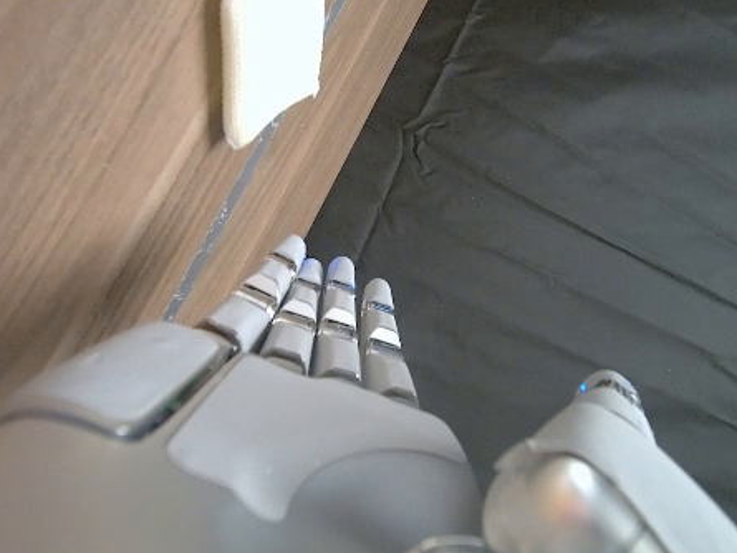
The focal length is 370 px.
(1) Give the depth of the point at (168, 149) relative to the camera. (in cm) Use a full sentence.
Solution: The distance from the camera to the point at (168, 149) is 20 centimeters.
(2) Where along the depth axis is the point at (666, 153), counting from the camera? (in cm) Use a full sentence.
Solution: Relative to the camera, the point at (666, 153) sits at a depth of 60 centimeters.
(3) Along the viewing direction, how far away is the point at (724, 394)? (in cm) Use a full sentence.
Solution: Relative to the camera, the point at (724, 394) sits at a depth of 56 centimeters.
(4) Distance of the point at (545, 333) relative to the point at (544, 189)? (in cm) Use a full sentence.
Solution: The straight-line distance between the point at (544, 189) and the point at (545, 333) is 21 centimeters.
